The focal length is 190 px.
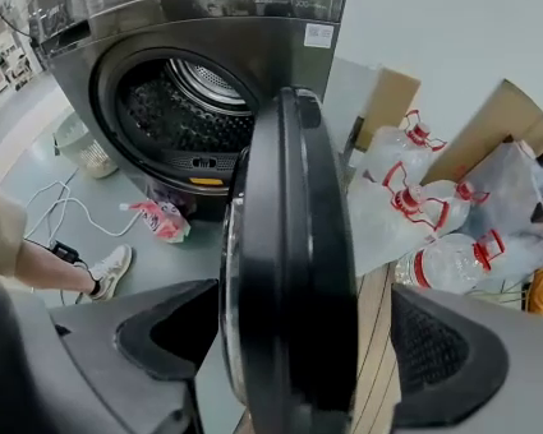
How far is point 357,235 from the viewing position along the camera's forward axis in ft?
1.830

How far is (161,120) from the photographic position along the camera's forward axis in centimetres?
54.7

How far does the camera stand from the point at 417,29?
0.425 metres

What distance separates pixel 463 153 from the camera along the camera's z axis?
0.730 metres

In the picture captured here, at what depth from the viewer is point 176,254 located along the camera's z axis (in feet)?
2.586

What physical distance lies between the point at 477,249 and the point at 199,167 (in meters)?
1.001

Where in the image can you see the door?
(288, 299)

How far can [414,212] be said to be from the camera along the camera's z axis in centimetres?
41.7

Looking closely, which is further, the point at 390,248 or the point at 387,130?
the point at 387,130

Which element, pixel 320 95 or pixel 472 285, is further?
pixel 472 285

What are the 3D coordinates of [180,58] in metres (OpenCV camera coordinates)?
(-0.156, -0.246, 0.240)

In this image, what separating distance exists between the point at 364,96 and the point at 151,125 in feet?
2.719

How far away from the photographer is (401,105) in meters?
0.713

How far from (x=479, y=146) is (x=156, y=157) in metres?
1.475

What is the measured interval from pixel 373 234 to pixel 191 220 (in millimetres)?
727

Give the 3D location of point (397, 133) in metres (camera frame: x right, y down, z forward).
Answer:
(0.489, -0.320, 0.606)

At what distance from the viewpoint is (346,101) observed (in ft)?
2.371
